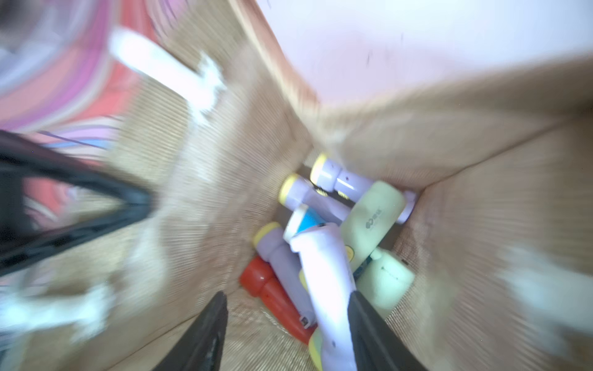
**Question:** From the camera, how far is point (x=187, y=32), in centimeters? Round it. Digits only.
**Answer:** 11

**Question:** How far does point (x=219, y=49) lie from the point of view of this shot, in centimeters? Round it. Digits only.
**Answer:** 12

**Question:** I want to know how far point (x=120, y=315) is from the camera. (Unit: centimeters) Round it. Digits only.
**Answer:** 14

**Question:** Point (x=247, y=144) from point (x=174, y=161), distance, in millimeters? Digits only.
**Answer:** 60

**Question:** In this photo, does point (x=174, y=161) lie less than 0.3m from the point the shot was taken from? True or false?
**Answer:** true

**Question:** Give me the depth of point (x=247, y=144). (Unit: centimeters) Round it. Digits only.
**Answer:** 18

